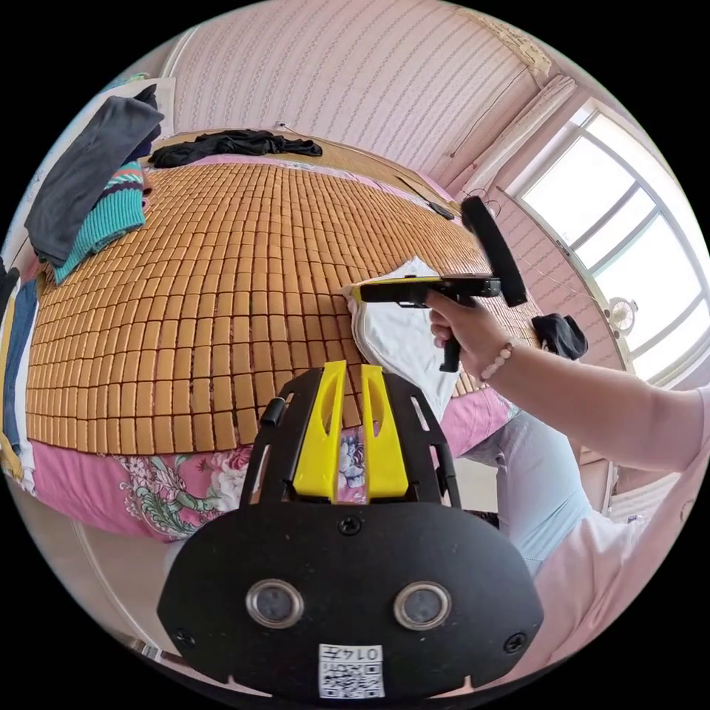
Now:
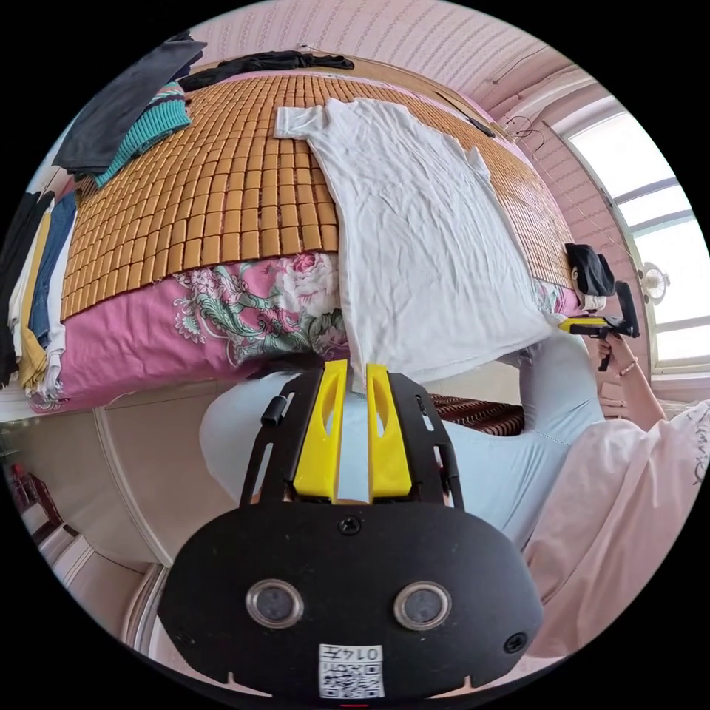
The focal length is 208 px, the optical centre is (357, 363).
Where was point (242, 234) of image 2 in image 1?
[173, 419]
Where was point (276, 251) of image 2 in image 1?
[210, 444]
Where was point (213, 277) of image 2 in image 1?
[150, 469]
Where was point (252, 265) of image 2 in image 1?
[186, 458]
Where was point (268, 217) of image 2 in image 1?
[199, 396]
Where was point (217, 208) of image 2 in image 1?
[150, 375]
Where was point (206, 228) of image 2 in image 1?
[138, 404]
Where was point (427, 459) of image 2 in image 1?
on the gripper
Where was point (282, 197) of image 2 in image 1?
[214, 365]
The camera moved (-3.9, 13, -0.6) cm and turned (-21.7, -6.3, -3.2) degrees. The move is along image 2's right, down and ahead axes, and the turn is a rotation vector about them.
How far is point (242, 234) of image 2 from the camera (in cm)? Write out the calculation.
Match in image 1: (173, 419)
Lens distortion: too large to triangulate
Depth ~ 19.5 cm
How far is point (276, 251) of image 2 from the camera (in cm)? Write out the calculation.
Match in image 1: (210, 444)
Lens distortion: too large to triangulate
Depth ~ 20.6 cm
